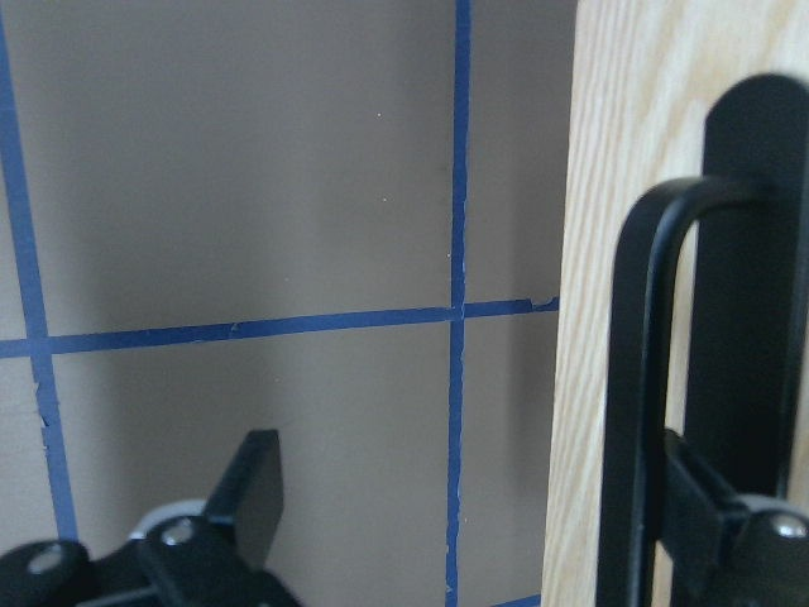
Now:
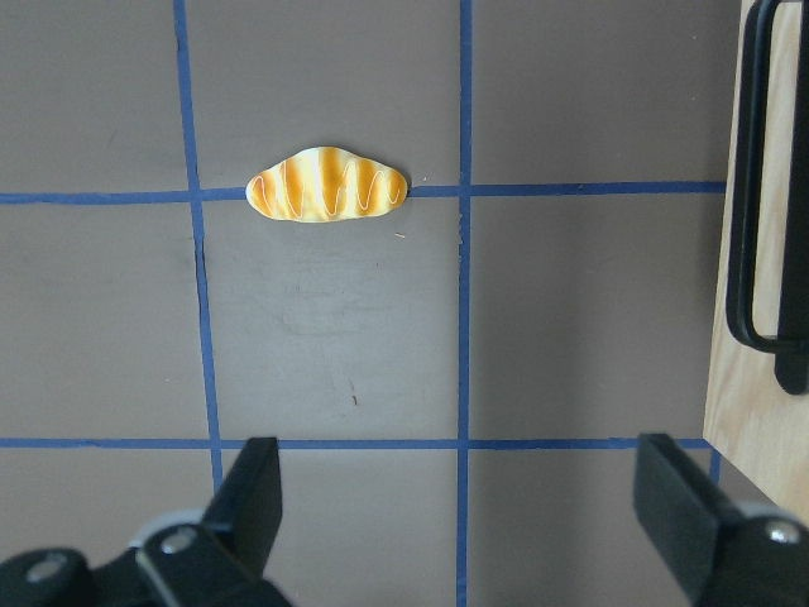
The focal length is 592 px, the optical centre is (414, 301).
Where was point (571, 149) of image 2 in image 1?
[213, 276]
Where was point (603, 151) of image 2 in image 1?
[262, 276]
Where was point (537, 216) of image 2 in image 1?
[169, 375]
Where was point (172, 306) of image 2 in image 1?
out of view
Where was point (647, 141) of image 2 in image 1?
[325, 259]
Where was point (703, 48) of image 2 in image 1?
[391, 133]
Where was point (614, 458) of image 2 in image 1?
out of view
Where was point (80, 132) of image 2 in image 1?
out of view
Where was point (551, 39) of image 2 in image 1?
[160, 110]
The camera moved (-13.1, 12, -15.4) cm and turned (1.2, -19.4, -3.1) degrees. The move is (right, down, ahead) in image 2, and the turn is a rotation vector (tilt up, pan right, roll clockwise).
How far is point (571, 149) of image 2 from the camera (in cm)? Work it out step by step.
Match in image 1: (213, 276)
Lens distortion: small
Without the rotation = (213, 276) rotated by (-1.2, 19.4, 3.1) degrees = (422, 285)
Shift in x = 422 - 571 = -149 px
Pixels from centre = 422 - 414 = 8 px
Depth = (focal length · move right - pixels from centre · move ahead) / shift = (592 · (-13.1) - 8 · (-15.4)) / (-149) = (-7755.2 - (-123.2)) / (-149) = -7632 / (-149) = 51.2 cm
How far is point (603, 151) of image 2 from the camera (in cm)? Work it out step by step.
Match in image 1: (262, 276)
Lens distortion: small
Without the rotation = (262, 276) rotated by (-1.2, 19.4, 3.1) degrees = (467, 286)
Shift in x = 467 - 603 = -136 px
Pixels from centre = 467 - 414 = 53 px
Depth = (focal length · move right - pixels from centre · move ahead) / shift = (592 · (-13.1) - 53 · (-15.4)) / (-136) = (-7755.2 - (-816.2)) / (-136) = -6939 / (-136) = 51.0 cm
